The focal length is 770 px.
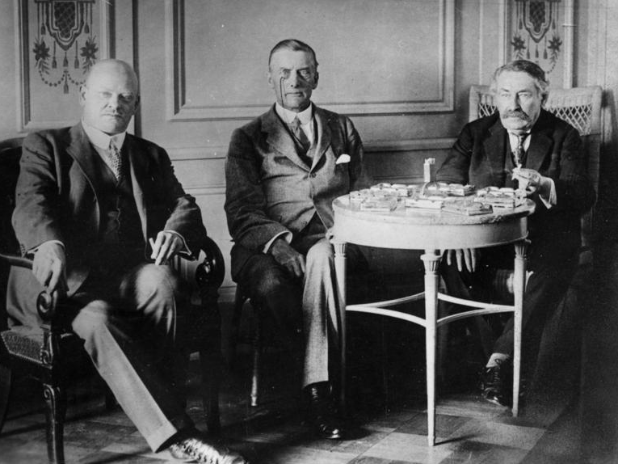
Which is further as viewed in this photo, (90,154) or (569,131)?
(569,131)

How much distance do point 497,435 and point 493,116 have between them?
117cm

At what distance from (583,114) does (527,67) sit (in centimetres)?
34

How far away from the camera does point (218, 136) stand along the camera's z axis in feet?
9.13

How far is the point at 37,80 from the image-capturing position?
7.59 feet

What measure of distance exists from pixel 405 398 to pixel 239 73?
1.27m

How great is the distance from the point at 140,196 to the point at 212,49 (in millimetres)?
634

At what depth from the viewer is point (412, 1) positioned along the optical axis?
9.27 ft

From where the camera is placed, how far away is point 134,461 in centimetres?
210

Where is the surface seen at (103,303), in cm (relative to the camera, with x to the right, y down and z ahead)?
(-57, 20, 215)

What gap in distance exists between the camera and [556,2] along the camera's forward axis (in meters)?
2.79

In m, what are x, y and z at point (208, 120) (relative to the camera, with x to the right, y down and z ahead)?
(-0.36, -0.40, 2.75)

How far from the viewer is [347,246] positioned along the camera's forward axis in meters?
2.65

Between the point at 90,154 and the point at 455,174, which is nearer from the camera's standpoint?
the point at 90,154

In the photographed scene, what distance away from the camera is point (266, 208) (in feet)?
8.75

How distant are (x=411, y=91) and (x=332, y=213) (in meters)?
0.64

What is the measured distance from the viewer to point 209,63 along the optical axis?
2.68m

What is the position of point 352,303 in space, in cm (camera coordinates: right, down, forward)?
(15, 24, 262)

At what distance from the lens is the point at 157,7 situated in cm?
252

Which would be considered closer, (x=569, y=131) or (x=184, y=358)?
(x=184, y=358)

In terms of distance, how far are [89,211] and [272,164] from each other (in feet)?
2.24
